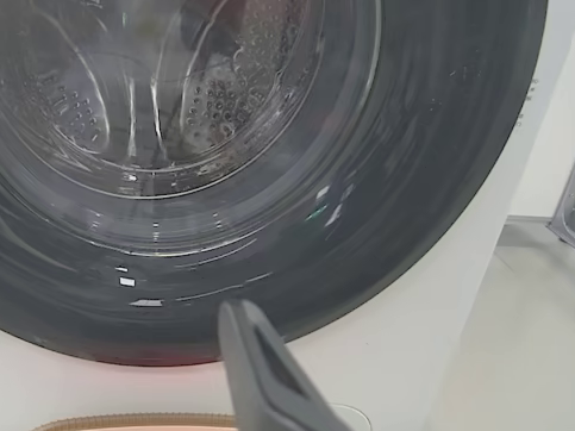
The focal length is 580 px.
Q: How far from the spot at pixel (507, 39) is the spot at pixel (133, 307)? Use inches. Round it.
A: About 12 inches.
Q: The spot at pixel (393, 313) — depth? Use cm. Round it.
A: About 55 centimeters.
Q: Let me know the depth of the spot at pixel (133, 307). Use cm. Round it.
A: About 43 centimeters.
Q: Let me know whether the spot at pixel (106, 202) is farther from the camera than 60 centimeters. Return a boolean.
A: False
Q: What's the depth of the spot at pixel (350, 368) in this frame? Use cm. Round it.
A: About 57 centimeters.
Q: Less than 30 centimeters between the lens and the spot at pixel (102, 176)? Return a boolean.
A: False
